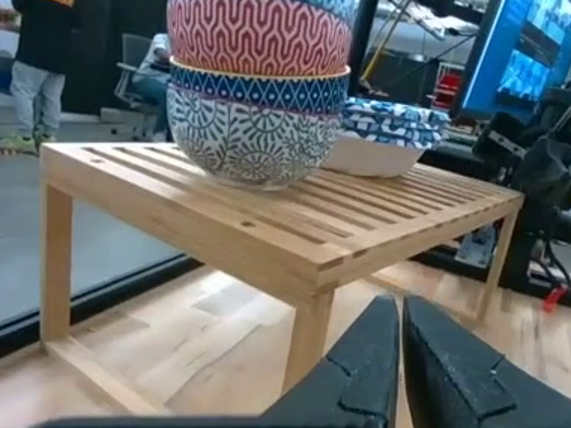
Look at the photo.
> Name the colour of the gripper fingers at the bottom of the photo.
Dark grey or black
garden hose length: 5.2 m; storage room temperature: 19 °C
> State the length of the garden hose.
The garden hose is 5.2 m long.
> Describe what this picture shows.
A stack of patterned bowls and some blue-and-white patterned items sit on a slatted wooden table, with dark gripper fingers in the foreground and people and a screen in the background.
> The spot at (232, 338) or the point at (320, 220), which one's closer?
point at (320, 220)
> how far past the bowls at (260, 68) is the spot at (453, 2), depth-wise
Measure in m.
0.971
